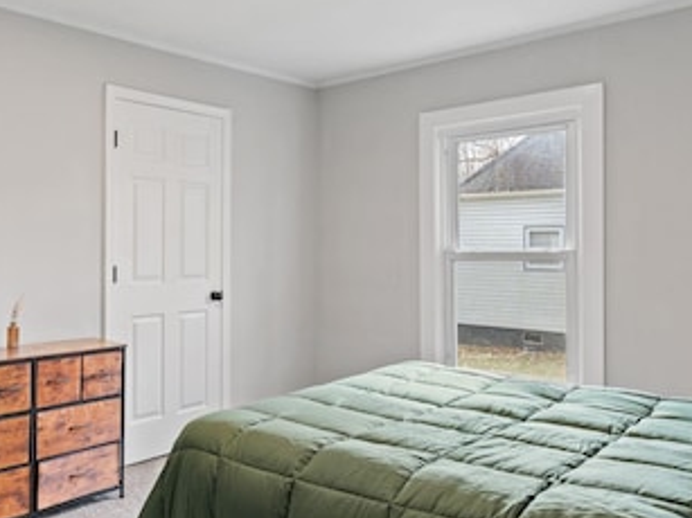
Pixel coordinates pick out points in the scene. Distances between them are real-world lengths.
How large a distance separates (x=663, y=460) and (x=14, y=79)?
3084 millimetres

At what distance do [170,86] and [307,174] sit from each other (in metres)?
1.37

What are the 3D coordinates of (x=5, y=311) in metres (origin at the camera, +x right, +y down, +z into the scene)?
(-1.70, 0.27, 3.11)

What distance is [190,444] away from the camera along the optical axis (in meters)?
1.94

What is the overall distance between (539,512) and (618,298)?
8.83 feet

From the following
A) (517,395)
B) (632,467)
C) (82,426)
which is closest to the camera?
(632,467)

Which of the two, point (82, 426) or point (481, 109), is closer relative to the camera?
point (82, 426)

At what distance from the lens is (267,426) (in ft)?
6.52

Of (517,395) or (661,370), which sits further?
(661,370)

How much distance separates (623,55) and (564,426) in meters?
2.46

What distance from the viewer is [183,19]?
3.53 m

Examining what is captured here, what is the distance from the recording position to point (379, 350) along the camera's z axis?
482cm

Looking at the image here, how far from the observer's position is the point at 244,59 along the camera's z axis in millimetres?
4377

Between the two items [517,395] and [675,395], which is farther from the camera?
[675,395]

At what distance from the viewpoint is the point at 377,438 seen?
6.39 ft

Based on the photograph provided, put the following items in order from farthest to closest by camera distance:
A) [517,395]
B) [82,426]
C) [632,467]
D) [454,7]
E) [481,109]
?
1. [481,109]
2. [454,7]
3. [82,426]
4. [517,395]
5. [632,467]

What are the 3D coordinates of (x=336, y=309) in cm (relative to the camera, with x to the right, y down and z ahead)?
(-10, 37, 503)

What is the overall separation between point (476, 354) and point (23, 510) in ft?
9.40

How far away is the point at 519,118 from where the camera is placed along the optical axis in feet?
14.0

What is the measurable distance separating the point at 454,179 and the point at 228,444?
3071 mm

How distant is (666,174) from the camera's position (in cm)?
384

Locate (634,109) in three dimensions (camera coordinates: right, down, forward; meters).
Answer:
(1.45, -0.79, 3.91)

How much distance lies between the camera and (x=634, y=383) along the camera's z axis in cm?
391
